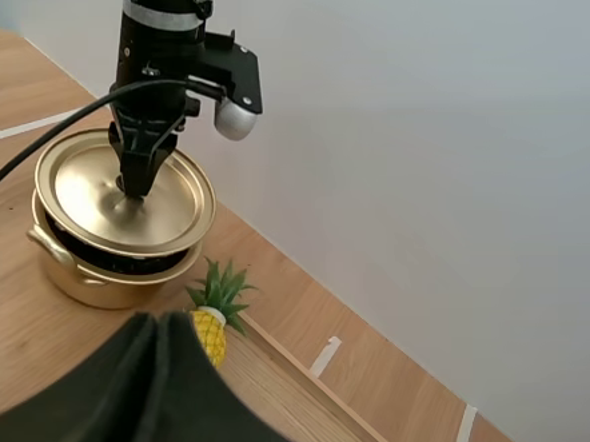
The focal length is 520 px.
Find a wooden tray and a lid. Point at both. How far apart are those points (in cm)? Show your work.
Wooden tray: pixel (279, 390), depth: about 49.1 cm
Lid: pixel (160, 223), depth: about 47.2 cm
Difference across the image: about 19.5 cm
Depth difference = 49.1 - 47.2 = 1.9 cm
Distance = sqrt(difference across the image^2 + depth difference^2) = sqrt(19.5^2 + 1.9^2) = 19.6 cm
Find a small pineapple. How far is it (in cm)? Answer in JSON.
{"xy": [214, 313], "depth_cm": 46.5}
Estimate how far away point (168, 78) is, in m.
0.381
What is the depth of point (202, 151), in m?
0.681
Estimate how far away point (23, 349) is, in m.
0.433
